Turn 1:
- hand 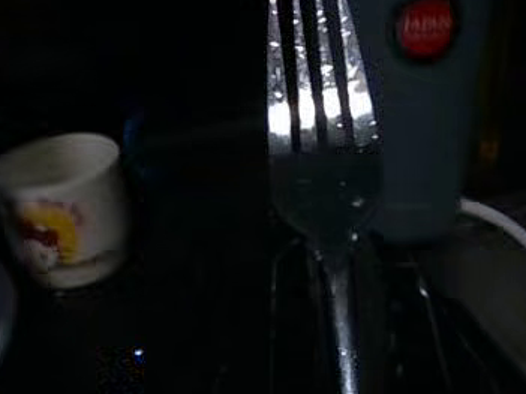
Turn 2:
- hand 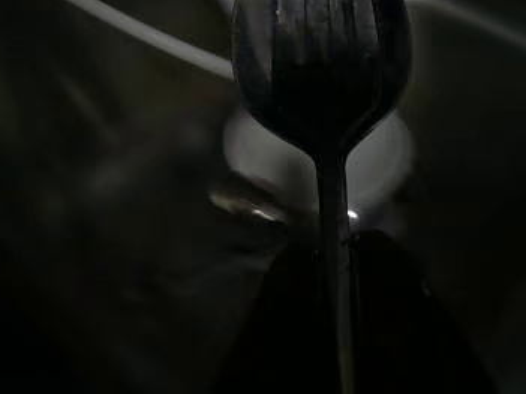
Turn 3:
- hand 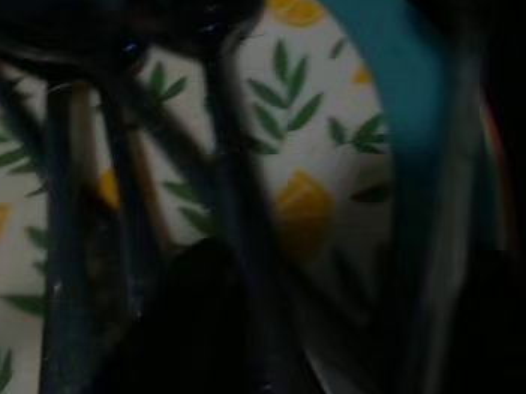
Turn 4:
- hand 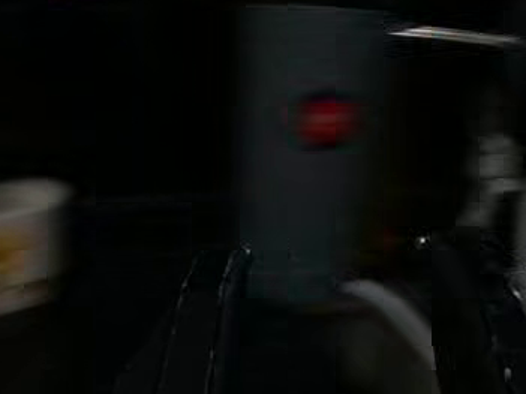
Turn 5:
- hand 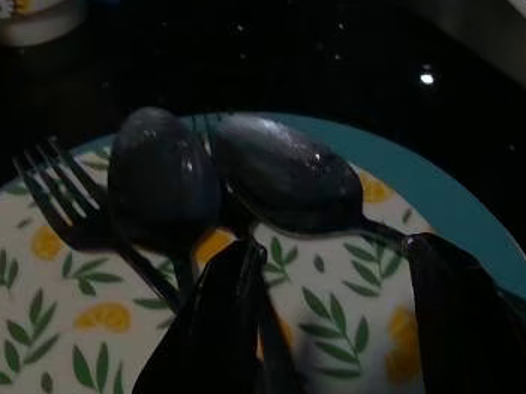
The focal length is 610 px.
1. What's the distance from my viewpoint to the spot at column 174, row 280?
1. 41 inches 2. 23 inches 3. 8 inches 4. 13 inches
3
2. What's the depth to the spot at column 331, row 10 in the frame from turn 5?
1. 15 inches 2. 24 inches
1
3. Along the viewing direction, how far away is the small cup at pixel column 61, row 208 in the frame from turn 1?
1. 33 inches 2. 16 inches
2
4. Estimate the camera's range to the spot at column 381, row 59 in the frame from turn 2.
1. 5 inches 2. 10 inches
1
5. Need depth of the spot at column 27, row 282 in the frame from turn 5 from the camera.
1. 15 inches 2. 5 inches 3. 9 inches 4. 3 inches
3
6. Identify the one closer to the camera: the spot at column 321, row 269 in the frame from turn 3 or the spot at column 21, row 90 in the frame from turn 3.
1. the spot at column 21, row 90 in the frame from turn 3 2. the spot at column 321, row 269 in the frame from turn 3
2
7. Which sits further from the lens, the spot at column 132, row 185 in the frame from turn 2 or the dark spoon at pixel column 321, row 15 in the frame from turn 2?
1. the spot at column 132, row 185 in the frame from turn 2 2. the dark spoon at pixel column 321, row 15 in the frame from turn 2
1
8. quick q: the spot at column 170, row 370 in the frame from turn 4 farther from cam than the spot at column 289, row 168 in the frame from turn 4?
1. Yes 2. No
2
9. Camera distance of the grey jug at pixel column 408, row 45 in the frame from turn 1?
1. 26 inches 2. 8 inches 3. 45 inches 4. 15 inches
4
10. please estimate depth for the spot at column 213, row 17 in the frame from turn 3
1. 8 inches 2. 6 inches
2
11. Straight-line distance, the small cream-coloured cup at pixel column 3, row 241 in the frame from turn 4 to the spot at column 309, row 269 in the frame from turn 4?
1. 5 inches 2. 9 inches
2
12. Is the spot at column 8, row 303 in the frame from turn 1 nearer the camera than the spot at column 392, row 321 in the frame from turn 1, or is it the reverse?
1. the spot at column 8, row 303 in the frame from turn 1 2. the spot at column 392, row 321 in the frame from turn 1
2
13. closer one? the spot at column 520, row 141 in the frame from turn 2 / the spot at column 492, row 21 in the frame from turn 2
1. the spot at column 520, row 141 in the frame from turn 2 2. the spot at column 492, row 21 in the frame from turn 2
1
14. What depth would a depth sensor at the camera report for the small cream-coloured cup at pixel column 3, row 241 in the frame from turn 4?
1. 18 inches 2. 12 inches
1
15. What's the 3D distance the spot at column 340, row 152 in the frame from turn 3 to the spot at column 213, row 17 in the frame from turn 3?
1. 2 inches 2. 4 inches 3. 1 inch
1
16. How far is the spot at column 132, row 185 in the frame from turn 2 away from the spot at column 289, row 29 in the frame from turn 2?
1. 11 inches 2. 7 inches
1
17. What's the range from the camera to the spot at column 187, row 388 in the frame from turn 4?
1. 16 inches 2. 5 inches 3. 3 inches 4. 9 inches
3
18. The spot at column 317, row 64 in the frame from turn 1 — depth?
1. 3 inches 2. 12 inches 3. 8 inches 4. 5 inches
4
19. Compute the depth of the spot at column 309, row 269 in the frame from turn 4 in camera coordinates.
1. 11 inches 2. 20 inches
2
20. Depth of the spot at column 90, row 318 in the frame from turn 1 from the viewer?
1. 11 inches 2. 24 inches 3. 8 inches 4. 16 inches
4
